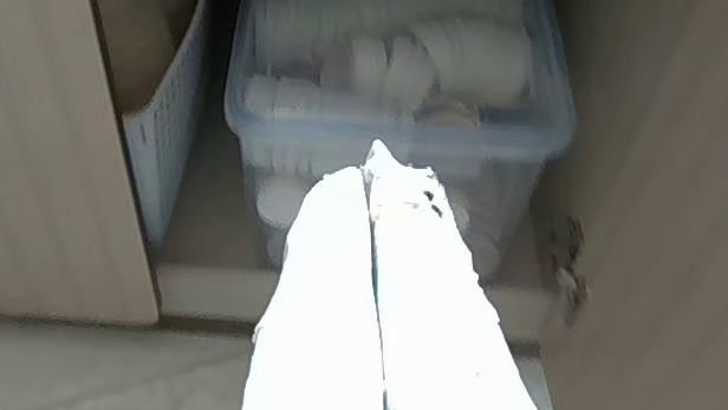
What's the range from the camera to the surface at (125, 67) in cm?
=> 70.1 cm.
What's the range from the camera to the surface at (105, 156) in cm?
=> 60.3 cm.
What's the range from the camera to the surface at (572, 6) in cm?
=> 77.2 cm.
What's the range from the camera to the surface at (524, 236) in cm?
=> 82.3 cm.
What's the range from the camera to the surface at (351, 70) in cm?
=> 71.4 cm.
